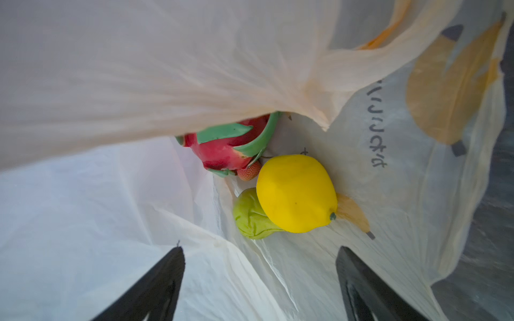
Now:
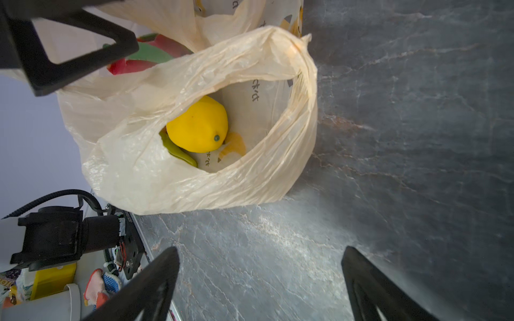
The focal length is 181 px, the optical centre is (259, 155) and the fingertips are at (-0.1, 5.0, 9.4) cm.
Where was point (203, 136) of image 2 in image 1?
[314, 221]
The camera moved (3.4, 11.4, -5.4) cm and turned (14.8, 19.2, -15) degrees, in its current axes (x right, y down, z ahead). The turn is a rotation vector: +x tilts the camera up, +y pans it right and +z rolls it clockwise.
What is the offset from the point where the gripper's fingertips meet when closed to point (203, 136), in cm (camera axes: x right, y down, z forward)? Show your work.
Same point in image 1: (314, 221)
Lens distortion: small
With the camera's turn undone = (314, 221) rotated by (-14.8, -19.2, 15) degrees = (228, 283)
Parallax in y = 283 − 136 = 147 px
Pixels from centre = 283 − 155 = 128 px
Depth = (focal length × move down − pixels from centre × move ahead) ÷ parallax = (181 × 11.4 − 128 × (-5.4)) ÷ 147 = (2063.4 − (-691.2)) ÷ 147 = 2754.6 ÷ 147 = 18.7 cm
Right of the camera ≈ -5.7 cm
Down from the camera ≈ -1.8 cm
From the fingertips = (right, down, depth) − fingertips = (-5.7, -1.8, 18.7) − (-0.1, 5.0, 9.4) = (-5.6, -6.8, 9.3) cm
Would closing now pinch that exact spot? no
